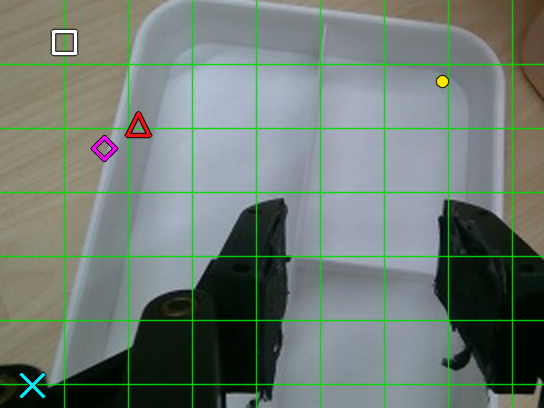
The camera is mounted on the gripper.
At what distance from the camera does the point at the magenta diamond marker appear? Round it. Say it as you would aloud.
Twenty-one centimetres.

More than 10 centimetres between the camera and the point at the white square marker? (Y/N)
Y.

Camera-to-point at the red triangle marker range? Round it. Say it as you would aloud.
Twenty centimetres.

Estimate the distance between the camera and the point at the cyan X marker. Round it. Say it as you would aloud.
Six centimetres.

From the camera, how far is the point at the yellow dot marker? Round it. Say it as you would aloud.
Twenty-one centimetres.

